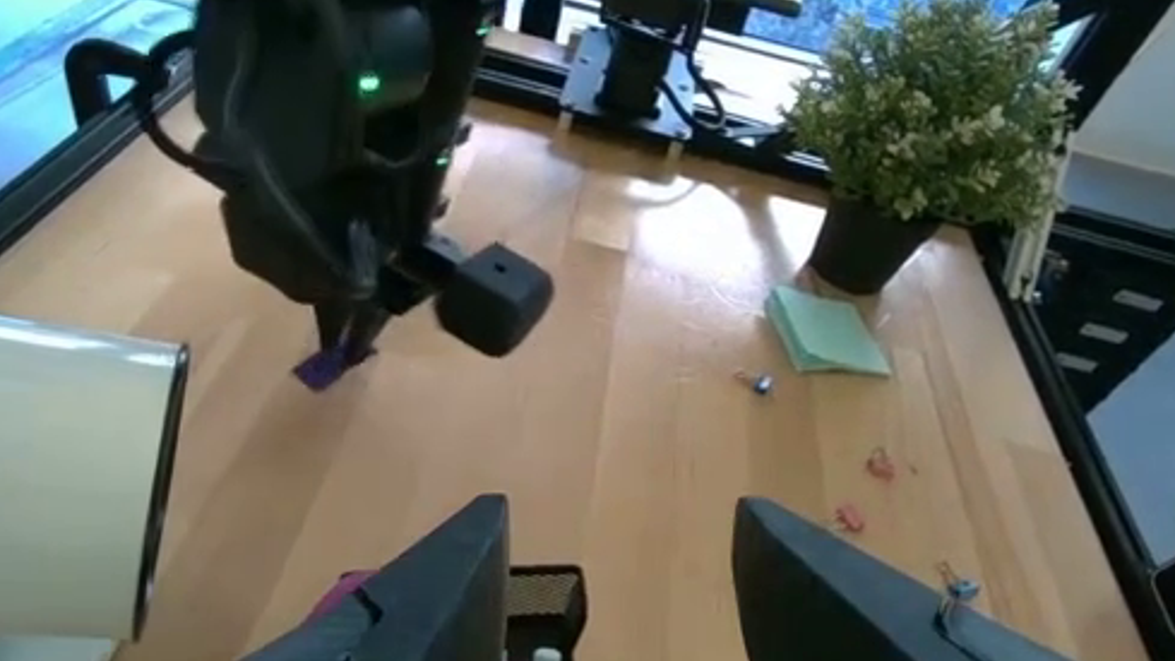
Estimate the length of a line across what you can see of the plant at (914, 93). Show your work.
Actual size ≈ 16.9 cm
Edge pixels: (814, 73), (1066, 124)
Apparent size = √((1066 − 814)² + (124 − 73)²) = 257 px
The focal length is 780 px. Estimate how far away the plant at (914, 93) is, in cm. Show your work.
Distance from the camera = focal length × actual size ÷ apparent size = 780 × 16.9 ÷ 257 = 51.3 cm
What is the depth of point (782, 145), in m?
0.730
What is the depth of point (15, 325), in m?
0.246
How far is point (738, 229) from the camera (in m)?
0.659
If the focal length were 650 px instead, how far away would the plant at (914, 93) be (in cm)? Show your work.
Distance from the camera = focal length × actual size ÷ apparent size = 650 × 16.9 ÷ 257 = 42.7 cm
